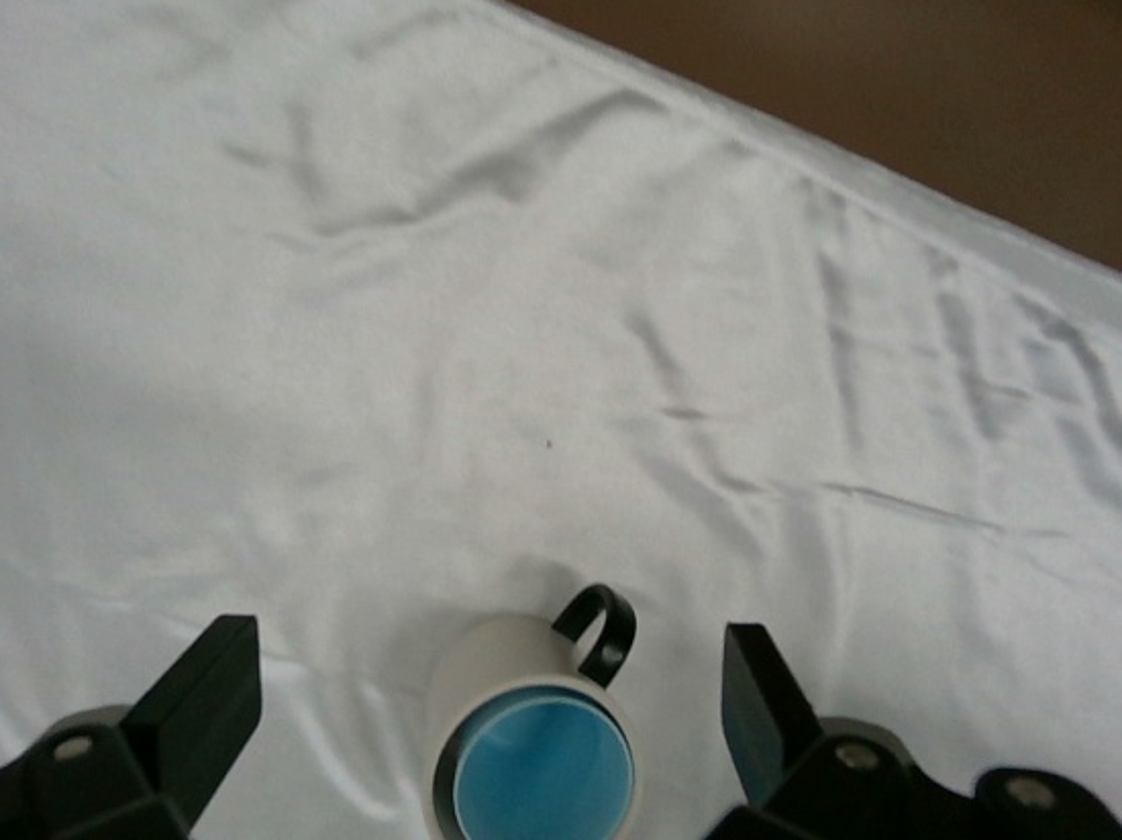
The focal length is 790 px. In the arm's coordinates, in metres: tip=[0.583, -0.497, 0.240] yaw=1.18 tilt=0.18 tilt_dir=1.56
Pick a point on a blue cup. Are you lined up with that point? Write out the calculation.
Blue cup: at (543, 779)
Where the gripper would land: (444, 473)
Error right in the image ≈ 0.036 m
Error up in the image ≈ -0.121 m
Image right, in the arm's axes = (cos(yaw), sin(yaw)) = (cos(1.18), sin(1.18)) = (0.381, 0.925)
Image up, in the arm's axes = (-sin(yaw), cos(yaw)) = (-0.925, 0.381)
Move = error right * image right + error up * image up = 0.036 * (0.381, 0.925) + (-0.121) * (-0.925, 0.381) = (0.126, -0.013) m
New position = tip + move = (0.583, -0.497) + (0.126, -0.013) = (0.709, -0.510) m
Distance to move = sqrt(0.126^2 + (-0.013)^2) = 0.127 m
Lined up (within 0.02 m)? 0.127 >= 0.02, so no
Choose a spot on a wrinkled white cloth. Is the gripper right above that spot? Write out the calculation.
Wrinkled white cloth: at (394, 272)
Where the gripper would land: (444, 473)
Error right in the image ≈ -0.023 m
Error up in the image ≈ 0.102 m
Image right, in the arm's axes = (cos(yaw), sin(yaw)) = (cos(1.18), sin(1.18)) = (0.381, 0.925)
Image up, in the arm's axes = (-sin(yaw), cos(yaw)) = (-0.925, 0.381)
Move = error right * image right + error up * image up = -0.023 * (0.381, 0.925) + 0.102 * (-0.925, 0.381) = (-0.103, 0.018) m
New position = tip + move = (0.583, -0.497) + (-0.103, 0.018) = (0.480, -0.479) m
Distance to move = sqrt((-0.103)^2 + 0.018^2) = 0.105 m
Lined up (within 0.02 m)? 0.105 >= 0.02, so no
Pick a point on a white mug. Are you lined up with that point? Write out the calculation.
White mug: at (500, 663)
Where the gripper would land: (444, 473)
Error right in the image ≈ 0.021 m
Error up in the image ≈ -0.077 m
Image right, in the arm's axes = (cos(yaw), sin(yaw)) = (cos(1.18), sin(1.18)) = (0.381, 0.925)
Image up, in the arm's axes = (-sin(yaw), cos(yaw)) = (-0.925, 0.381)
Move = error right * image right + error up * image up = 0.021 * (0.381, 0.925) + (-0.077) * (-0.925, 0.381) = (0.079, -0.010) m
New position = tip + move = (0.583, -0.497) + (0.079, -0.010) = (0.662, -0.507) m
Distance to move = sqrt(0.079^2 + (-0.010)^2) = 0.080 m
Lined up (within 0.02 m)? 0.080 >= 0.02, so no
